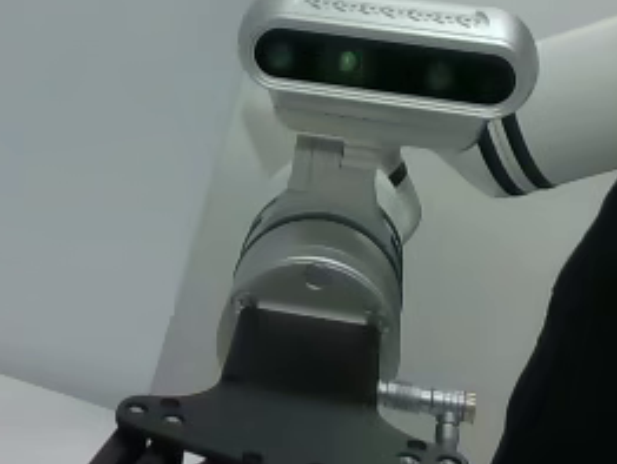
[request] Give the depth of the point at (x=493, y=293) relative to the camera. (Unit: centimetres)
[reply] Approximately 181.1 centimetres
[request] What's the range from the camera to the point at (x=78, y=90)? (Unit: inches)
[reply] Approximately 34.1 inches
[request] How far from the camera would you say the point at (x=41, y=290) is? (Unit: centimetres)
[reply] Approximately 88.0 centimetres
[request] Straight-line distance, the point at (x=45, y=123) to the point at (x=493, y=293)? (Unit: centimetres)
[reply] Approximately 102.8 centimetres
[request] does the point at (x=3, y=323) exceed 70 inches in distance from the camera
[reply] No
